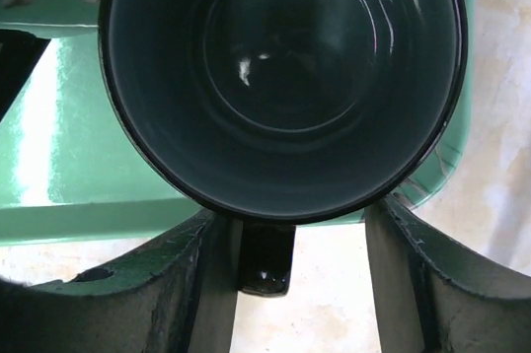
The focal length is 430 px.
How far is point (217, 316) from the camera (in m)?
0.100
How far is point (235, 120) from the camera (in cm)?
12.0
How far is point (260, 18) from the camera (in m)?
0.120
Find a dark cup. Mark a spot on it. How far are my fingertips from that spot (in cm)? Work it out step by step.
Where the fingertips would meet: at (305, 190), depth ≈ 14.9 cm
Dark cup: at (283, 49), depth ≈ 12.1 cm
Forward = object depth - fingertip depth = 12.1 - 14.9 = -2.8 cm
Right of the fingertips ≈ -0.6 cm
Down from the fingertips ≈ -4.4 cm
Straight-line distance = √(forward² + right² + down²) = √((-2.8)² + (-0.6)² + (-4.4)²) = 5.2 cm
